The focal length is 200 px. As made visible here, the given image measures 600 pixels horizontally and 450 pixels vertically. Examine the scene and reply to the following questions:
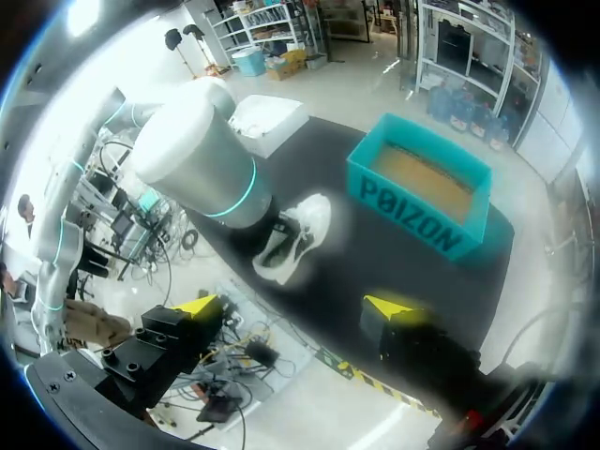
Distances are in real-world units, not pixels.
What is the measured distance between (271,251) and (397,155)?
0.548 metres

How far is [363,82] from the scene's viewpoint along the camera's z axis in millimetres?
2135

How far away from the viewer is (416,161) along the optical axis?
1.899 ft

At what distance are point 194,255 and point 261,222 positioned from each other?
4.968ft

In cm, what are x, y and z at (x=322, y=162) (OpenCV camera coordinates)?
(10.2, -23.3, 68.0)

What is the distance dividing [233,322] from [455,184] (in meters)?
1.359

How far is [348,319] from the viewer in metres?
0.459

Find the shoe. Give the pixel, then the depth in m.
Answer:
(298, 235), 0.479 m

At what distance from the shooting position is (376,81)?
6.885 feet

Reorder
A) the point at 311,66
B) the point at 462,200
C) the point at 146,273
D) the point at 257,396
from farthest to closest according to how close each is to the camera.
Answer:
1. the point at 311,66
2. the point at 146,273
3. the point at 257,396
4. the point at 462,200

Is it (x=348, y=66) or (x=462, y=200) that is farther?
(x=348, y=66)

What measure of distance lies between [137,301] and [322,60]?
4.456 metres

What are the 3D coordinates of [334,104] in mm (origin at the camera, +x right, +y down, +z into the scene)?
(487, -1473, 2007)

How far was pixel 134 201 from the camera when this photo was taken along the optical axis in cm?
188.1

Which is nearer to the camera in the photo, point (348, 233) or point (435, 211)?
point (435, 211)

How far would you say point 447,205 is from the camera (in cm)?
49.3

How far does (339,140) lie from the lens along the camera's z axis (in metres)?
0.709

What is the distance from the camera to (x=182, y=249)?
1.638 metres
